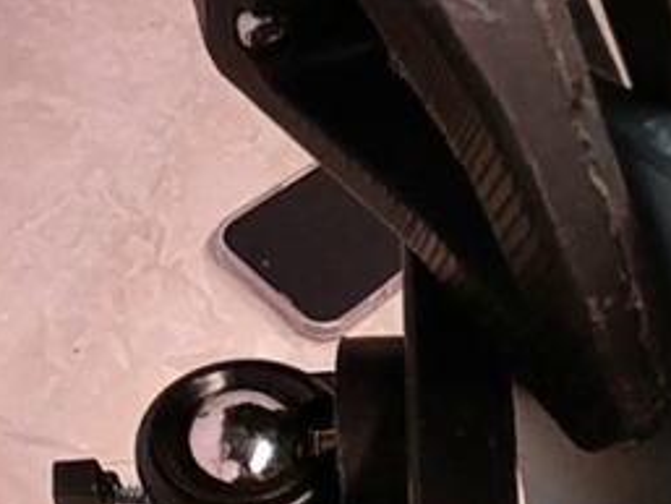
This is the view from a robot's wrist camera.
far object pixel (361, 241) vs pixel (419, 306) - pixel (361, 241)
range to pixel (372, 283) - 40.2 centimeters
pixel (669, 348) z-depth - 8.3 centimeters
